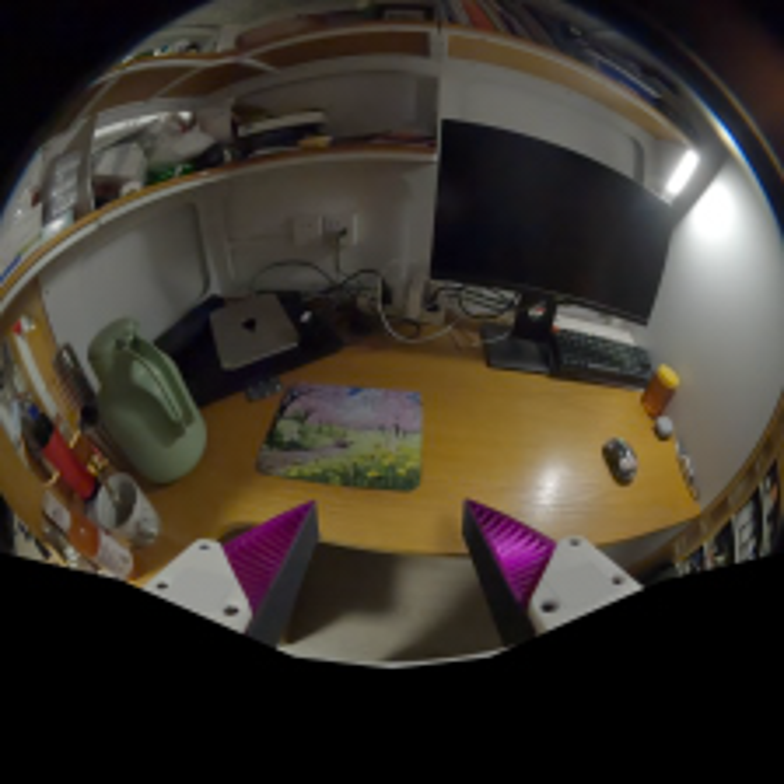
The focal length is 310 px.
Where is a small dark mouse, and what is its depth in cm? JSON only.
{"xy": [621, 460], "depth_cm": 44.9}
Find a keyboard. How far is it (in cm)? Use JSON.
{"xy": [579, 341], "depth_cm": 66.3}
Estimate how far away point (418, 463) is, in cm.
47.9
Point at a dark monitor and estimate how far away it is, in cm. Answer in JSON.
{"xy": [544, 211], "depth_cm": 44.7}
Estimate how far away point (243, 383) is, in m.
0.574
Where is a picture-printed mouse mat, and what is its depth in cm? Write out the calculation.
Position in the image: (351, 435)
Edge pixels: (266, 431), (423, 442)
Size in pixels = √((423 - 266)² + (442 - 431)²) = 157 px
Physical size ≈ 27.5 cm
Distance = focal length × physical size / size in pixels = 310 × 27.5 / 157 = 54.3 cm
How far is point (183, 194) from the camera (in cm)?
53.9
